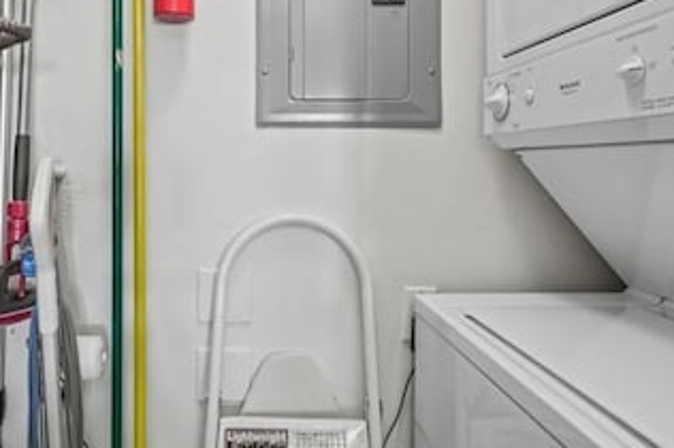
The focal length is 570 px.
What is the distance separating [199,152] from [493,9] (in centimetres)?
69

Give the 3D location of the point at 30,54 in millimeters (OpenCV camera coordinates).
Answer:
(-681, -375, 1132)

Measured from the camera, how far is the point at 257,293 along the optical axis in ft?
4.26

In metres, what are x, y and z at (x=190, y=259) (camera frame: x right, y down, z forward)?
(-0.34, 0.08, 1.27)

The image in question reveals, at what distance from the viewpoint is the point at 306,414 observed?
51.9 inches

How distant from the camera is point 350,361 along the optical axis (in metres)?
1.34

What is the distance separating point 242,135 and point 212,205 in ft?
0.57

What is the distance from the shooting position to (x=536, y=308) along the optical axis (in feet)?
3.92

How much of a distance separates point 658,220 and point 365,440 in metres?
0.70

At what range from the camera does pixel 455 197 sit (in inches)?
53.0

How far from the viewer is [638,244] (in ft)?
3.51

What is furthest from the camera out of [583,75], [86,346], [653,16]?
[86,346]

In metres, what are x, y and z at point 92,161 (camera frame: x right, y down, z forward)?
(-0.55, -0.14, 1.20)

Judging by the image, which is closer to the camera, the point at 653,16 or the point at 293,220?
the point at 653,16

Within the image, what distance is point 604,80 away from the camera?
795mm

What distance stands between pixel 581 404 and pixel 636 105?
1.17 feet

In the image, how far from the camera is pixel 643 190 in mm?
921

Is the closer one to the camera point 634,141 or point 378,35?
point 634,141

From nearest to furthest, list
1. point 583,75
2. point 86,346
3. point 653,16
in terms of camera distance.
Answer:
point 653,16 → point 583,75 → point 86,346

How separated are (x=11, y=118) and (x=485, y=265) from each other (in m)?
1.10

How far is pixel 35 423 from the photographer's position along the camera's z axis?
39.7 inches

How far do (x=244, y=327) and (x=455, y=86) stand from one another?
0.73 meters

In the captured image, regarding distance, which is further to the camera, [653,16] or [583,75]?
[583,75]
